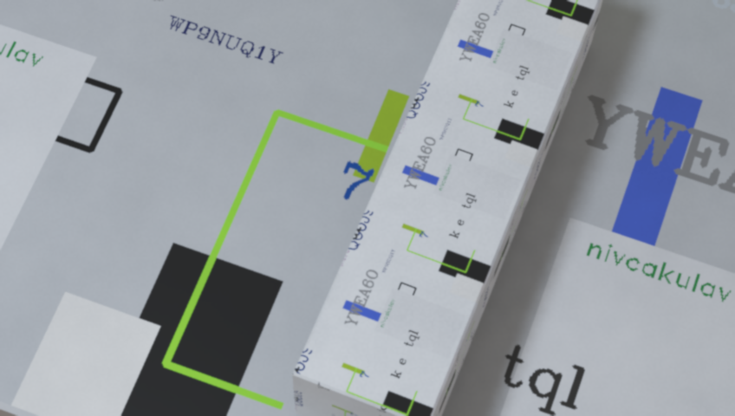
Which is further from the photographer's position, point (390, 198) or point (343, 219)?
point (343, 219)

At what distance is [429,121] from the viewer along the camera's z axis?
1.862 ft

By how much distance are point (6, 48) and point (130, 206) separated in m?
0.079

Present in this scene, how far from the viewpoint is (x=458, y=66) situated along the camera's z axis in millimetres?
576

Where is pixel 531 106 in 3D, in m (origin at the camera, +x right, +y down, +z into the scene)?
(0.054, -0.034, 0.571)

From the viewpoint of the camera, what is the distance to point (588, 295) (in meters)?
0.587

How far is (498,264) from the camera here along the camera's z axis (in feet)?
1.879

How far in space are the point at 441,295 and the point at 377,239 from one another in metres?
0.028

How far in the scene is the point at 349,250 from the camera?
0.549 metres

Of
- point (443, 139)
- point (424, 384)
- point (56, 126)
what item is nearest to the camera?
point (424, 384)

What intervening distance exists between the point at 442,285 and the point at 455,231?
19 millimetres

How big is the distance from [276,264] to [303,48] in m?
0.085

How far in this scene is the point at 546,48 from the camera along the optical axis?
22.82 inches

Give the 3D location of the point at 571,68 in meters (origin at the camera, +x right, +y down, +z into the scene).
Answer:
(0.068, -0.047, 0.577)

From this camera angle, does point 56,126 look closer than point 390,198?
No

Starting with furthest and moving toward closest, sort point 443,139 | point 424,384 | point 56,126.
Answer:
point 56,126
point 443,139
point 424,384

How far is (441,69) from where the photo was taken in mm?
576

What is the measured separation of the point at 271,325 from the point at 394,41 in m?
0.118

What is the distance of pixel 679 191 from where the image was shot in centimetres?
60.4

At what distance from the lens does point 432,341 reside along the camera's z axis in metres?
0.536

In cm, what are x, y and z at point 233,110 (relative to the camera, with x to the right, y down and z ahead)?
(-4.8, -3.5, 61.5)

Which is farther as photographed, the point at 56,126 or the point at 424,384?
the point at 56,126

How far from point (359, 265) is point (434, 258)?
0.95 inches
